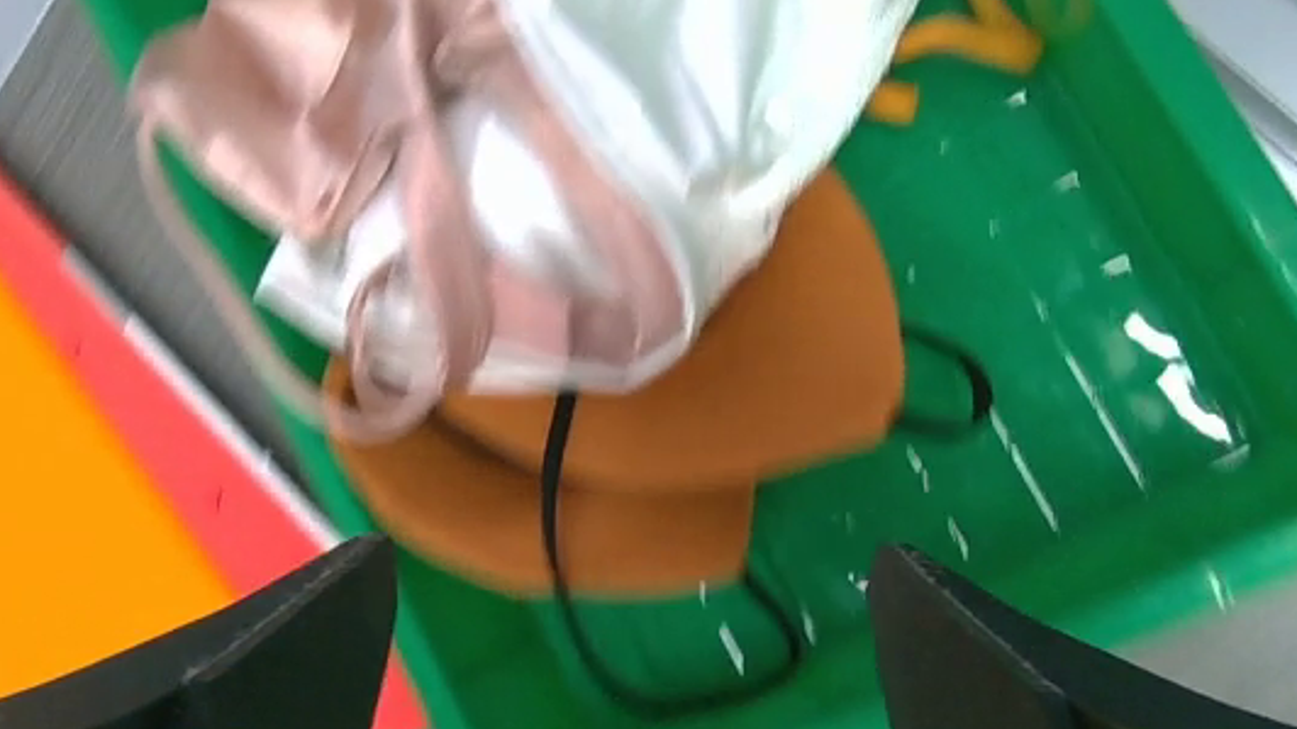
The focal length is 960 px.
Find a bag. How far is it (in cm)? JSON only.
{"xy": [525, 106], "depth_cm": 24.7}
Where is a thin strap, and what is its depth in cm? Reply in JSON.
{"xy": [644, 708], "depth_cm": 30.4}
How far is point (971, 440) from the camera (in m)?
0.273
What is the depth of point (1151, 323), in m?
0.255
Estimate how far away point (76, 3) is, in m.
0.379
